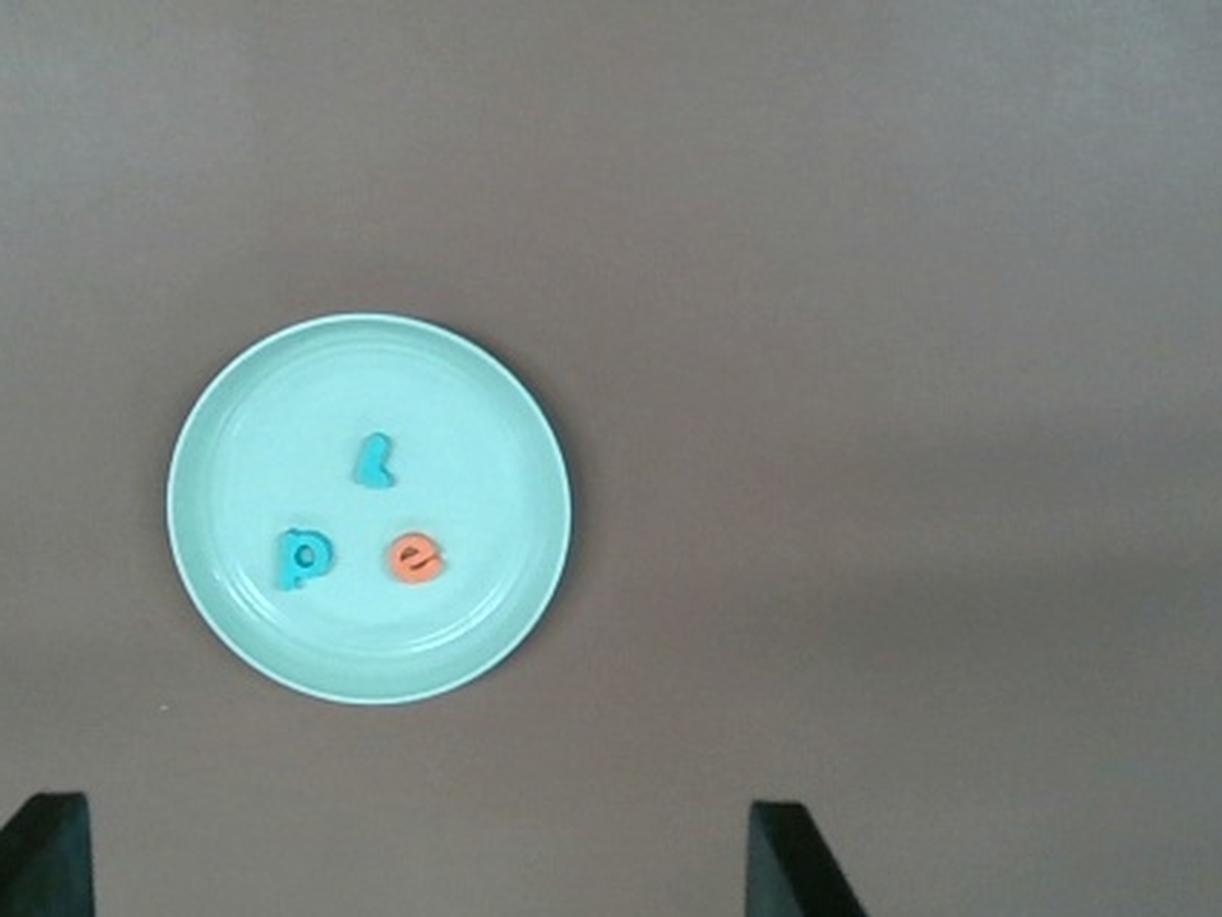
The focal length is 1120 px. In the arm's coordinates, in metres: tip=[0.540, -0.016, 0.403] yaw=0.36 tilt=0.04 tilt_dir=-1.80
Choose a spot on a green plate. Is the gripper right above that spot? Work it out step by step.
Green plate: pixel (468, 431)
Going straight down, the gripper lands at: (492, 418)
Offset right in the picture ≈ -0.013 m
Offset up in the picture ≈ -0.007 m
Picture right, in the arm's axes = (cos(yaw), sin(yaw)) = (cos(0.36), sin(0.36)) = (0.936, 0.352)
Picture up, in the arm's axes = (-sin(yaw), cos(yaw)) = (-0.352, 0.936)
Move = offset right × picture right + offset up × picture up = -0.013 × (0.936, 0.352) + (-0.007) × (-0.352, 0.936) = (-0.010, -0.011) m
Goal = tip + move = (0.540, -0.016) + (-0.010, -0.011) = (0.530, -0.027) m
Length of the move = √((-0.010)² + (-0.011)²) = 0.015 m
Lined up (within 0.02 m)? 0.015 < 0.02, so yes
